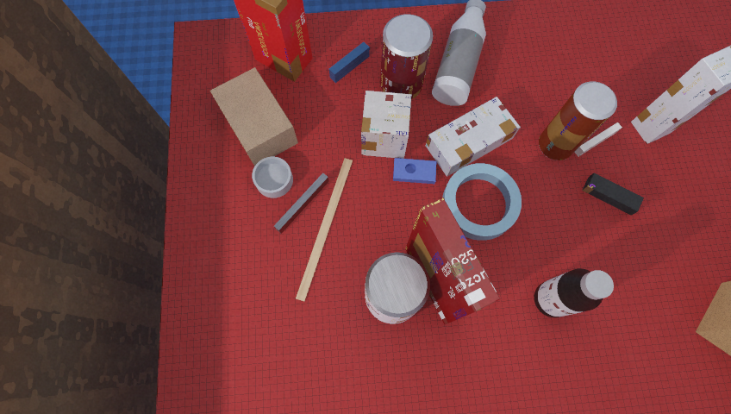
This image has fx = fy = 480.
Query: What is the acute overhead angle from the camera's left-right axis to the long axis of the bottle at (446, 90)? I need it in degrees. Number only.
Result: 72
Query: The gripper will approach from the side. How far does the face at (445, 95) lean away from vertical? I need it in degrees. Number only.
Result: 0
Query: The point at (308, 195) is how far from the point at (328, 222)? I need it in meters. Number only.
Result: 0.05
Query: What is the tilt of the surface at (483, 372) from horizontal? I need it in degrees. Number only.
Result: 0
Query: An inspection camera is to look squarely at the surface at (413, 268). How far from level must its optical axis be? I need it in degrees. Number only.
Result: 90
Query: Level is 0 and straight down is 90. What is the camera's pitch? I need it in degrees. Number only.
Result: 73
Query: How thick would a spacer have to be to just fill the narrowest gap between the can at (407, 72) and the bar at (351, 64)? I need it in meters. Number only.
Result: 0.04
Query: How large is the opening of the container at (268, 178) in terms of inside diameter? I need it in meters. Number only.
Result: 0.05
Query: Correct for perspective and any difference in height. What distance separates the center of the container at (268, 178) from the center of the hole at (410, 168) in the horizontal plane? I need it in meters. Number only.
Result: 0.20
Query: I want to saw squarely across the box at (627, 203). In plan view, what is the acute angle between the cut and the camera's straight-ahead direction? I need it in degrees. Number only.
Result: 30
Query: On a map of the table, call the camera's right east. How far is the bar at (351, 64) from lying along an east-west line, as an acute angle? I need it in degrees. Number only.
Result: 43
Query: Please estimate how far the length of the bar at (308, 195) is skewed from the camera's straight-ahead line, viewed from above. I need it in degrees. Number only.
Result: 39
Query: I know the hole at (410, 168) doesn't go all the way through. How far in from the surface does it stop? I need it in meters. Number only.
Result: 0.01
